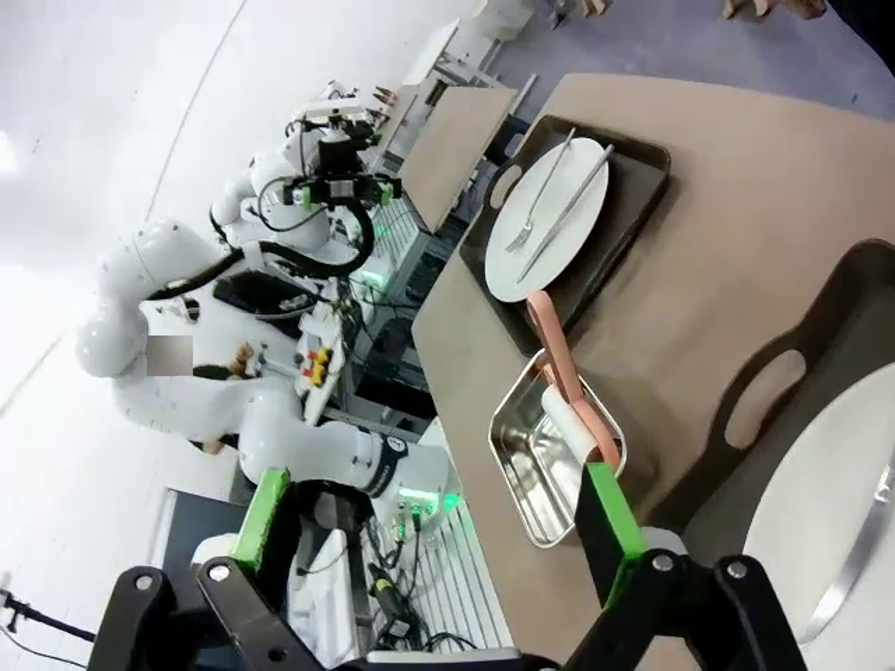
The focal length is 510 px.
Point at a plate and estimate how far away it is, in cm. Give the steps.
Location: (505, 264)
Edge pixels: (498, 298), (594, 142)
Span in the image = √((594 − 498)² + (298 − 142)²) = 183 px
Physical span ≈ 25.9 cm
Distance from the camera = focal length × physical span / span in the image = 510 × 25.9 / 183 = 72.2 cm
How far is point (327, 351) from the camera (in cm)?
214.9
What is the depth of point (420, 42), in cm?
393.4
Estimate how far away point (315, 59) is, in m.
3.79
